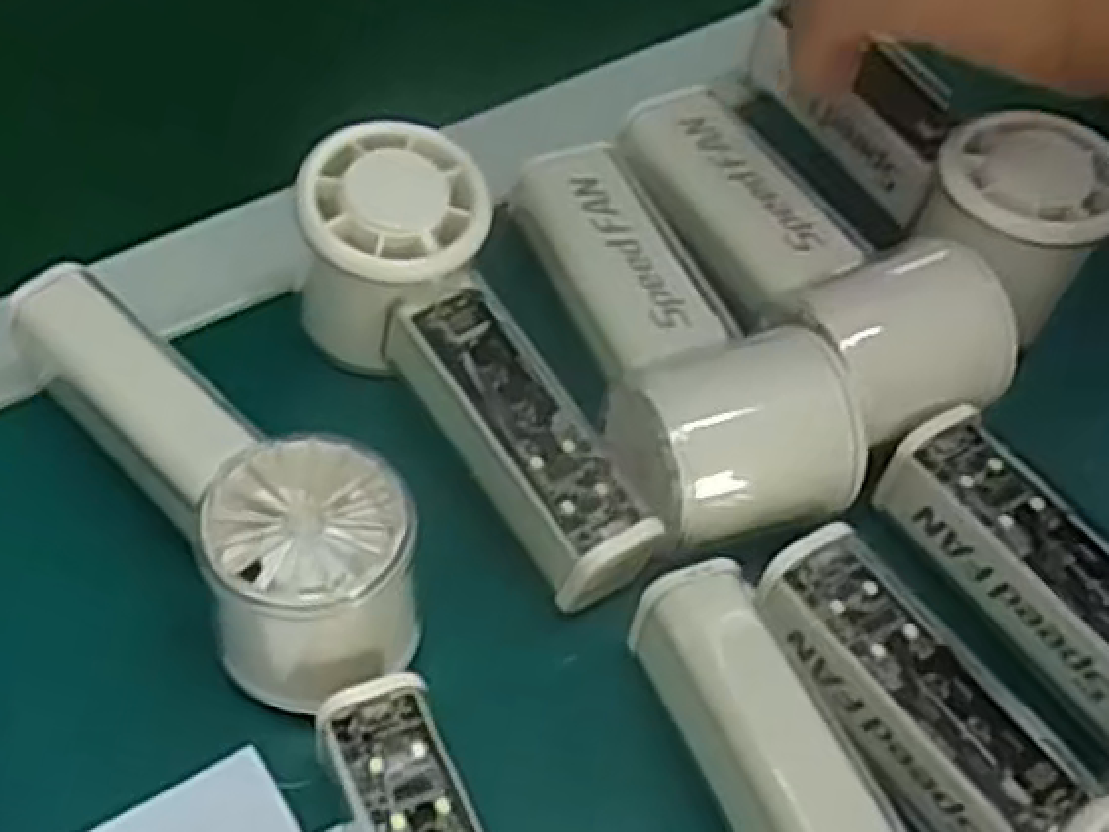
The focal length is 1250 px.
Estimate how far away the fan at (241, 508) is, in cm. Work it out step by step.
Edges: (65, 265), (344, 690)
Actual size ≈ 14.6 cm
Size in the image = √((344 − 65)² + (690 − 265)²) = 508 px
Depth = focal length × actual size ÷ size in the image = 1250 × 14.6 ÷ 508 = 35.9 cm
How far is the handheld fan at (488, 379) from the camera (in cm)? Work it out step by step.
Edges: (333, 131), (578, 611)
Actual size ≈ 16.5 cm
Size in the image = √((578 − 333)² + (611 − 131)²) = 539 px
Depth = focal length × actual size ÷ size in the image = 1250 × 16.5 ÷ 539 = 38.3 cm
